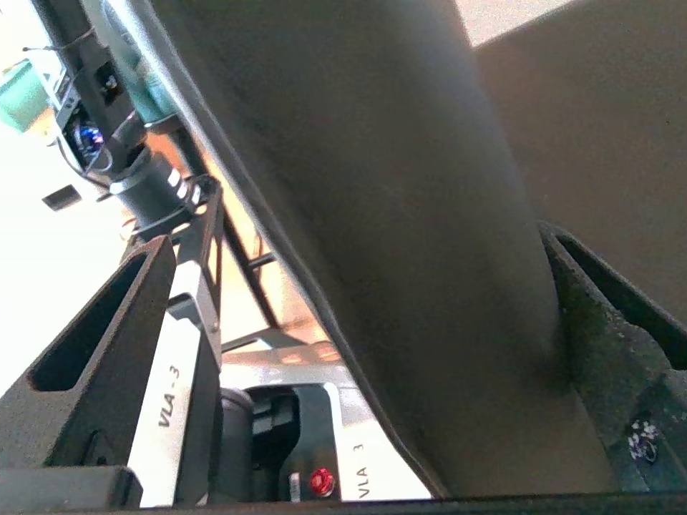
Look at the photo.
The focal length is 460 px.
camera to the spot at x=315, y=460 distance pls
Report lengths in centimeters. Maybe 52.2 centimeters.
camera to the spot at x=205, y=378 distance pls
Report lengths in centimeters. Maybe 43.7 centimeters.
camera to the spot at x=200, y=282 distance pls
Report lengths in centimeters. Maybe 48.2 centimeters.
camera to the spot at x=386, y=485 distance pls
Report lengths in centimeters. Maybe 47.5 centimeters.
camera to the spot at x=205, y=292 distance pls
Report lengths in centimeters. Maybe 48.9 centimeters.
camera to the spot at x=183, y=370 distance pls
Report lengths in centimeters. Maybe 40.9 centimeters.
